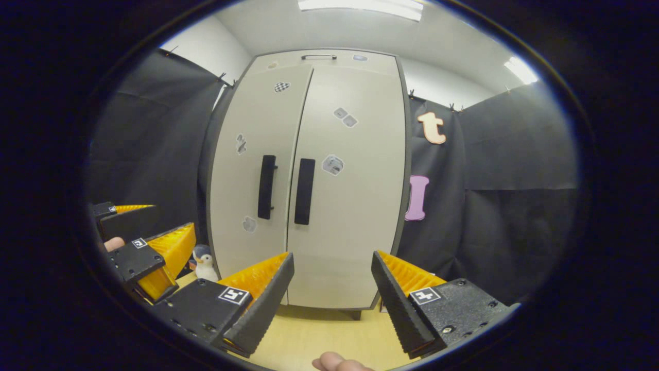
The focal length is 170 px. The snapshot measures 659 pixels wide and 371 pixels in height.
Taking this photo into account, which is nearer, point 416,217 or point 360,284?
point 360,284

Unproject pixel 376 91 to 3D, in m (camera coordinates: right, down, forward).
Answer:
(0.107, -0.267, 0.319)

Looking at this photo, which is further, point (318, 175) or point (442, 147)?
point (442, 147)

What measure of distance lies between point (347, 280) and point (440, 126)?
1.215 metres

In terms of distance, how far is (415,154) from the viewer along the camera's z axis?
0.963m

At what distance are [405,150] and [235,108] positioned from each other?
454 millimetres

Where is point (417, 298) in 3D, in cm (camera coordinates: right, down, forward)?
(4.6, 6.6, 6.1)

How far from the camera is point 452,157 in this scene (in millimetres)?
906

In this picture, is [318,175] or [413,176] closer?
[318,175]

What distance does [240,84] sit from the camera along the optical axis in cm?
33.9

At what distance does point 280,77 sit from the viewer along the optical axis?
32.7cm

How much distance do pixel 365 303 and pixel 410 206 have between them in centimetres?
79.2

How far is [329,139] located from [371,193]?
0.150 m

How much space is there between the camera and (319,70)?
32.2cm

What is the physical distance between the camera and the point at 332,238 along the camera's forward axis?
0.324 metres

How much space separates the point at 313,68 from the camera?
325mm

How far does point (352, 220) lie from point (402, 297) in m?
0.256

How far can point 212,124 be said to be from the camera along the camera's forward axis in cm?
99.7

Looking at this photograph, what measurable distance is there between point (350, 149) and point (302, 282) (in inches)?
14.41

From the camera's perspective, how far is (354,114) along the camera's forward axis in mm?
321

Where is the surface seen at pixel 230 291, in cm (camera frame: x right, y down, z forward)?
(-5.7, 6.5, 6.2)
